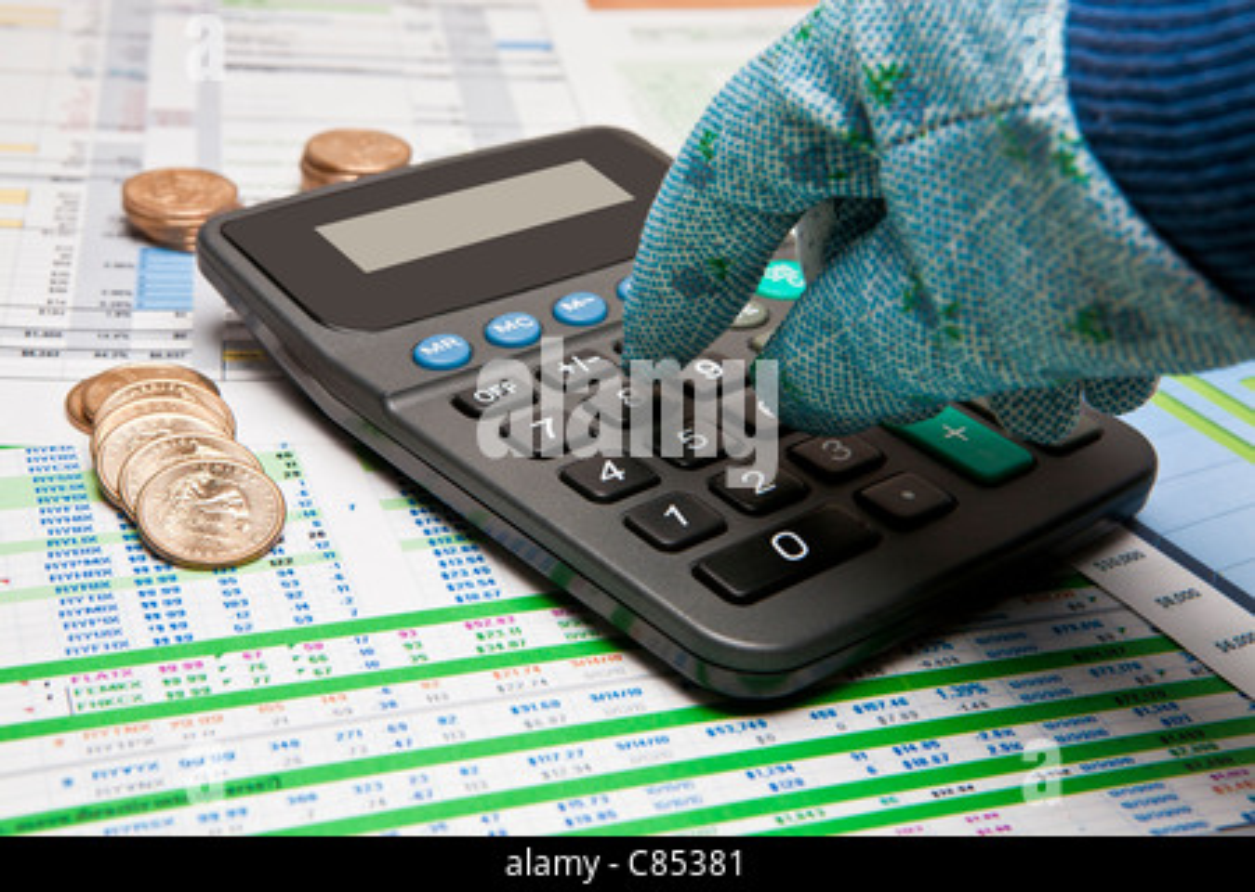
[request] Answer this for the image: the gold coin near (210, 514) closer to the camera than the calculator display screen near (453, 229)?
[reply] yes
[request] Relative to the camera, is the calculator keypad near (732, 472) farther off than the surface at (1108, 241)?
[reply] yes
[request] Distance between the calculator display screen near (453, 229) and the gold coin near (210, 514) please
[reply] I get 90 mm.
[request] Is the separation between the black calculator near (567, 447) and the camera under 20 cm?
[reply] no
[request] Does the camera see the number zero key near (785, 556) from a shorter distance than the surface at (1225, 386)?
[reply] yes
